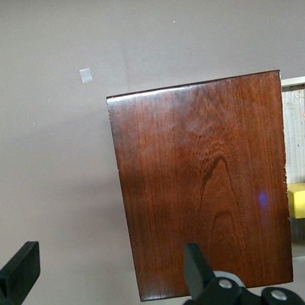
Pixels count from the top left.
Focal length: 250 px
Please report the left/right offset of the box at (202, 185) from the gripper. 12.5 cm right or so.
